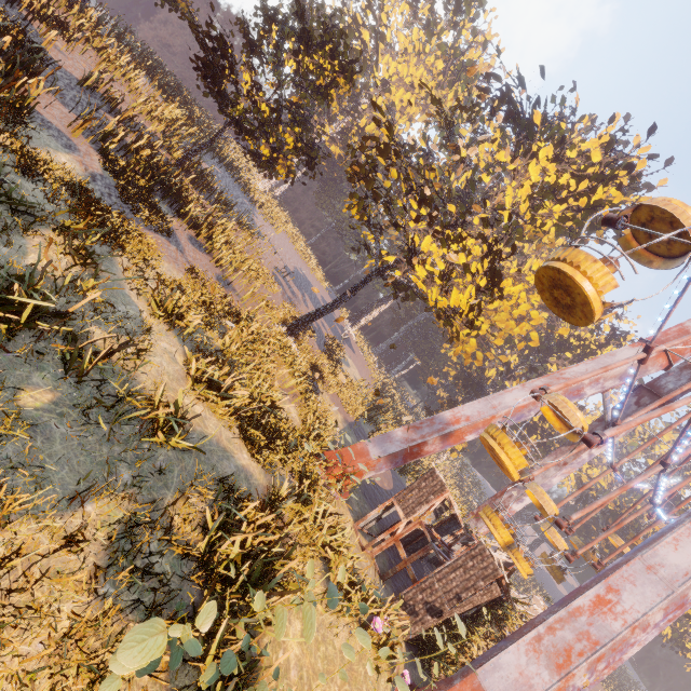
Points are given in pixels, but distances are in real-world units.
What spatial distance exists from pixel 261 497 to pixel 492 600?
9.22 meters

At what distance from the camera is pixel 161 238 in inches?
563

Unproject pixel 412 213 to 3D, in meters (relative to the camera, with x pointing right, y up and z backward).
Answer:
(3.27, 6.40, -16.72)

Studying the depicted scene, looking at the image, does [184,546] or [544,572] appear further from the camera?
[544,572]

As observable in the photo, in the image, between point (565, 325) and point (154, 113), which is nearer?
point (154, 113)

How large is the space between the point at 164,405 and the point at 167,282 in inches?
260

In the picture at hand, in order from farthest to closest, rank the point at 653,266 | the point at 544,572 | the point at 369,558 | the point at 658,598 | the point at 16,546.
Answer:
the point at 544,572
the point at 369,558
the point at 658,598
the point at 653,266
the point at 16,546

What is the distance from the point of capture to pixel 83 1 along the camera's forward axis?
20562mm

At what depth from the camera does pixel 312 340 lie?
26.2m

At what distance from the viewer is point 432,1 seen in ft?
129

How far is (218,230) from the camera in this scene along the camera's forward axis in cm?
2012

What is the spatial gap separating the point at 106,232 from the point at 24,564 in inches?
314

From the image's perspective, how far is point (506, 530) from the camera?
13.2 meters

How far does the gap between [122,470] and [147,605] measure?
226 cm

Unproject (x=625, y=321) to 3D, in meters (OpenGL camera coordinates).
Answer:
(35.48, 3.08, -43.75)

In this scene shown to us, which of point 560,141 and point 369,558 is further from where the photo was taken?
point 560,141

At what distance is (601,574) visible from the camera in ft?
34.3

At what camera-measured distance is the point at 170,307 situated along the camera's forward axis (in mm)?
11055

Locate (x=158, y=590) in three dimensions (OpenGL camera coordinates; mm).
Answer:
(-2802, -3658, -5168)

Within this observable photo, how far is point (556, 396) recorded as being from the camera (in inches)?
405

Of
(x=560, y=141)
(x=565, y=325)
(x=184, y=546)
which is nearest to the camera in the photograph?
(x=184, y=546)

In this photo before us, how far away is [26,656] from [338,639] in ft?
22.6

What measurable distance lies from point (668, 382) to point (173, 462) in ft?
77.8
